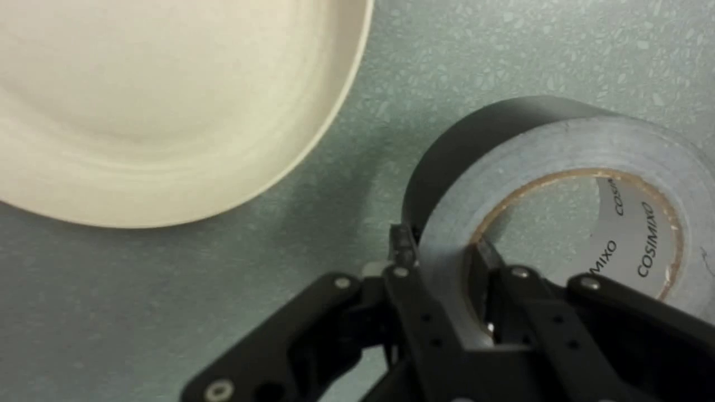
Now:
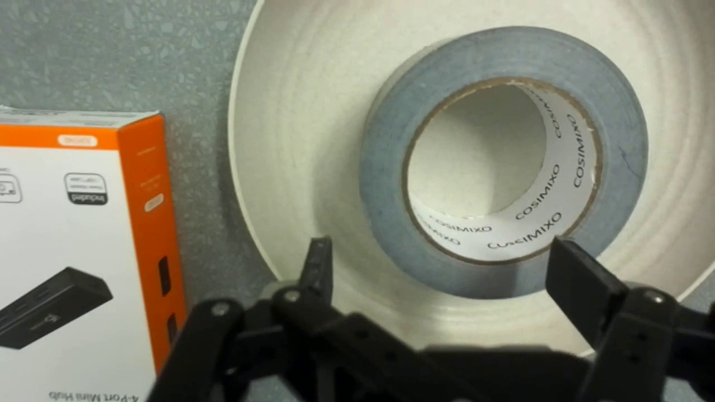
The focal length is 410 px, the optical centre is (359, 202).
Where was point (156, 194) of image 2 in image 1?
out of view
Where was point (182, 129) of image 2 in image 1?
out of view
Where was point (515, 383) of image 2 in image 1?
on the gripper
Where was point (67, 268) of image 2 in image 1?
out of view
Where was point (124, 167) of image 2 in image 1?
out of view
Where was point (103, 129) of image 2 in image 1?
out of view
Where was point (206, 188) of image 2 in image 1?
out of view
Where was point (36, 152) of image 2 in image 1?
out of view
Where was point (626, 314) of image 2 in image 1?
on the gripper
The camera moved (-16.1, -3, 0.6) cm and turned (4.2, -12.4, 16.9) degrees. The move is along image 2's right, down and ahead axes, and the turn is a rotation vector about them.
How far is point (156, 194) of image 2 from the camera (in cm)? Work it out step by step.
Same point in image 1: out of view, so can't triangulate
Depth by eye ~ 22.0 cm
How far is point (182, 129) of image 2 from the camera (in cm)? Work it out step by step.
Same point in image 1: out of view, so can't triangulate
Depth by eye ~ 22.5 cm
